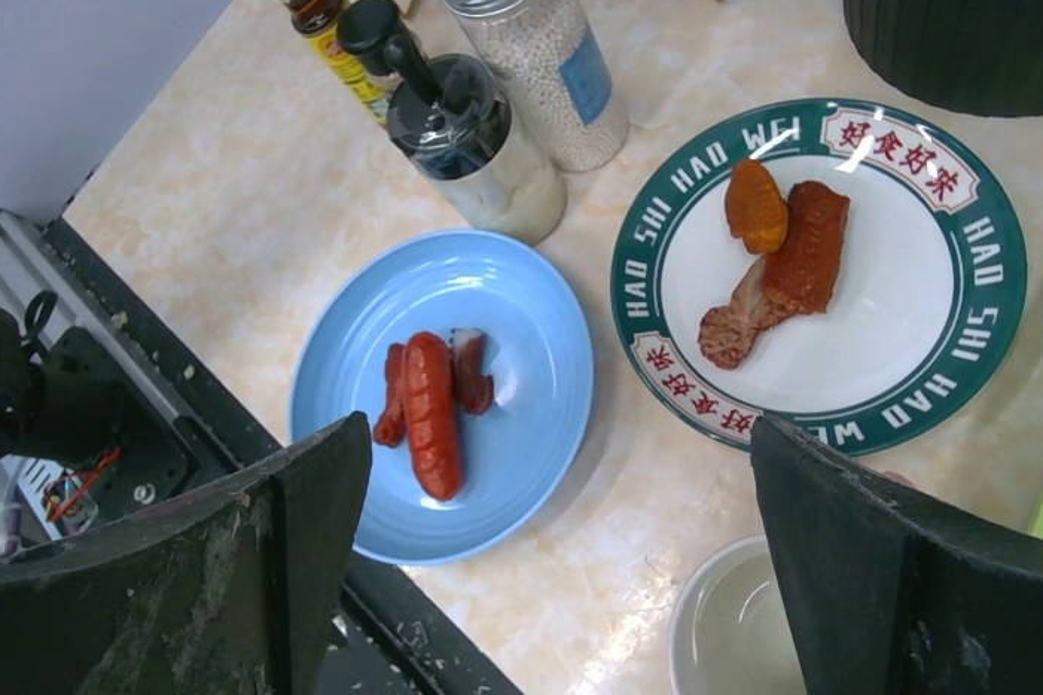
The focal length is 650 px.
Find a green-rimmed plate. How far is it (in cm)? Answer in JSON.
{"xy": [871, 368], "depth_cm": 31.7}
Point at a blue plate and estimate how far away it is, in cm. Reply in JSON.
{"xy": [459, 279], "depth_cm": 41.0}
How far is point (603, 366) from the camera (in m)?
0.371
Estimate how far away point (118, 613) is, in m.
0.065
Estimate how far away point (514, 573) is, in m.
0.350
